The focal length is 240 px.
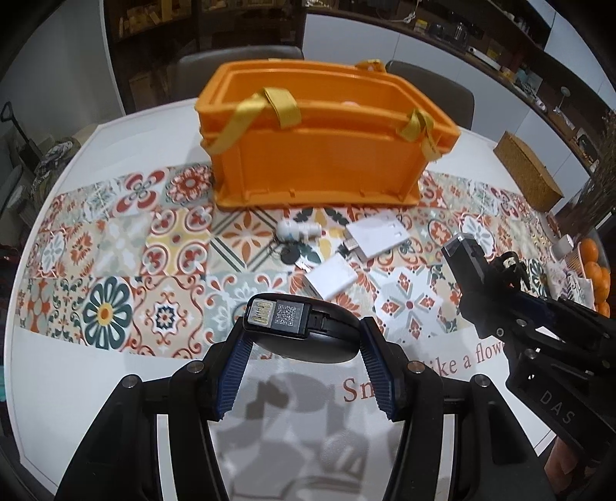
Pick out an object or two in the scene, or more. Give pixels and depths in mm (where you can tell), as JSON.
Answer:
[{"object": "counter", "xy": [77, 385]}, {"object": "white charger", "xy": [331, 276], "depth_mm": 237}, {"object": "white figurine keychain", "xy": [298, 231], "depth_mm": 260}, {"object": "dark round case", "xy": [304, 333], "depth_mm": 94}, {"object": "orange plastic crate", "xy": [320, 154], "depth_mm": 236}]

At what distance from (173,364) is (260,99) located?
0.26 meters

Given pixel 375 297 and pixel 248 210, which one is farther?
pixel 248 210

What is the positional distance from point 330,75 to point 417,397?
394 mm

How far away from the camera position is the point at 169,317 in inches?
8.60

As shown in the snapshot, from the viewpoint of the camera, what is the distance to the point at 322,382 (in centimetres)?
20.8

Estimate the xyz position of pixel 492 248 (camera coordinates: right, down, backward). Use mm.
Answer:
(326, -24, -316)

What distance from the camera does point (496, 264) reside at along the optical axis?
0.372 feet

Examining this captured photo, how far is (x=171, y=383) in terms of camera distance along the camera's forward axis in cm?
6.6

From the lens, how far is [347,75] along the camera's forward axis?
28.0 centimetres

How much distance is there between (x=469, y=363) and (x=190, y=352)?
1.062 ft

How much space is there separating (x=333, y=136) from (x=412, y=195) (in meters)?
0.17

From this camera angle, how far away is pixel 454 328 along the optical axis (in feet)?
0.80

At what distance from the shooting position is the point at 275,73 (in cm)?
26.6

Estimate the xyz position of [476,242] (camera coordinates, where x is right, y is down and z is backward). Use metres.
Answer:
(0.121, -0.014, -0.136)

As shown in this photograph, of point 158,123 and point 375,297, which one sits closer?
point 375,297

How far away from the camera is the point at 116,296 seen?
217mm

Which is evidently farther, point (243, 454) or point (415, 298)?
point (415, 298)
